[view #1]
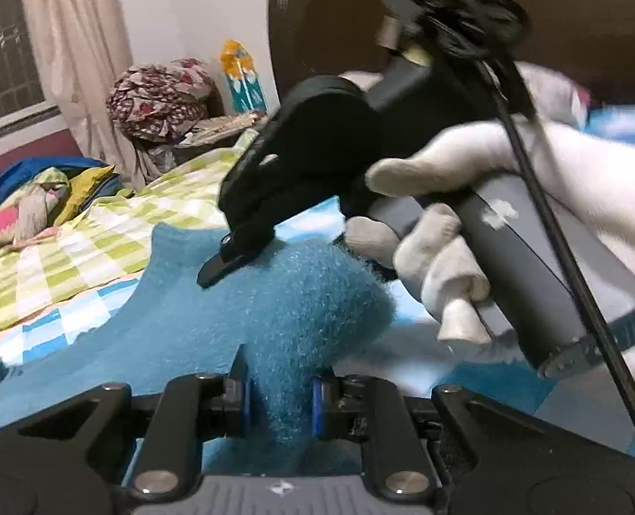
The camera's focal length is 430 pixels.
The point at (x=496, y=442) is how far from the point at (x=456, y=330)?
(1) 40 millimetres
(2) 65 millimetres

2

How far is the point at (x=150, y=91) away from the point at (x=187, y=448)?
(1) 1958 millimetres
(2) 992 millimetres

1

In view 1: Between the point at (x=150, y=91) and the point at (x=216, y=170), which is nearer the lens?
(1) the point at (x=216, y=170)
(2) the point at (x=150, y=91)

1

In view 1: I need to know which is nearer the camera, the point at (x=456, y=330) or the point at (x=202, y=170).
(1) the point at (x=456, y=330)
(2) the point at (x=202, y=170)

1

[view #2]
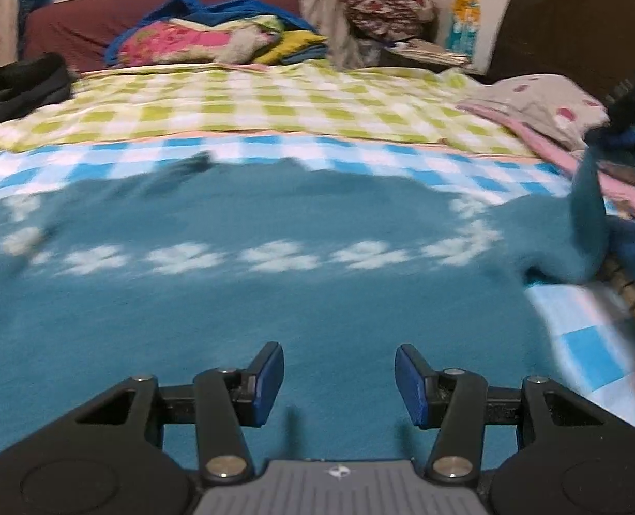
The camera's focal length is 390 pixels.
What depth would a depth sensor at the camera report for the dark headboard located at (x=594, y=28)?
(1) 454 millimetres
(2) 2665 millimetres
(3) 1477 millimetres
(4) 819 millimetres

4

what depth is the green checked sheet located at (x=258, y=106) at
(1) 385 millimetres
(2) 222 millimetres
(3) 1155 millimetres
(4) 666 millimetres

4

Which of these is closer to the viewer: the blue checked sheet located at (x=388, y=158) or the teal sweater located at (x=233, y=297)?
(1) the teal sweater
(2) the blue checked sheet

1

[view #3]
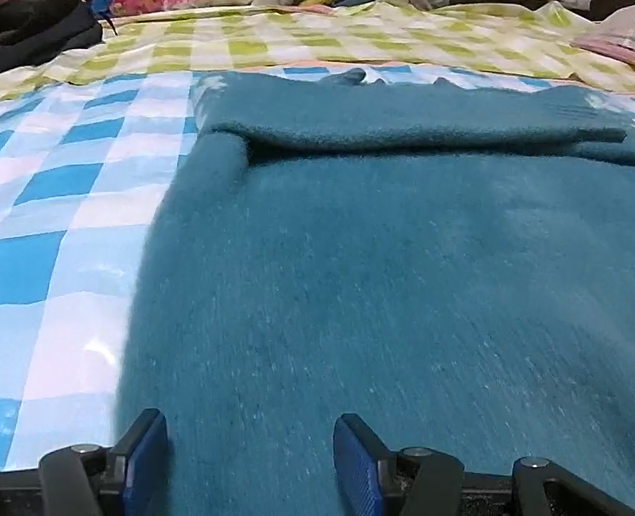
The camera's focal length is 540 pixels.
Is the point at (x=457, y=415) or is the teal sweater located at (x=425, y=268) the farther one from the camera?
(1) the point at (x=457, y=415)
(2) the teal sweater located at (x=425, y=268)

2

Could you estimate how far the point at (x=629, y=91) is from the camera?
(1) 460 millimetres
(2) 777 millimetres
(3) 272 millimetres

2

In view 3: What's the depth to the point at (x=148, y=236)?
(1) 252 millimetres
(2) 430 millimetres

1

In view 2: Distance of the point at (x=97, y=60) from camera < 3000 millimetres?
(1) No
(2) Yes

2

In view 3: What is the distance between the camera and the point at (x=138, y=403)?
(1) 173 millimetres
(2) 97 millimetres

1

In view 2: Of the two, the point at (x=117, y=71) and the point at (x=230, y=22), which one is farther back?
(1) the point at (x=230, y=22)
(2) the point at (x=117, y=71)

1

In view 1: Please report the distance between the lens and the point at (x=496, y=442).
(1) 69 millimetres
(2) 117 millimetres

1

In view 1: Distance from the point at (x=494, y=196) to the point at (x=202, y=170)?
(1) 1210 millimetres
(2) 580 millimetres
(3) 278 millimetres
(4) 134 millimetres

1

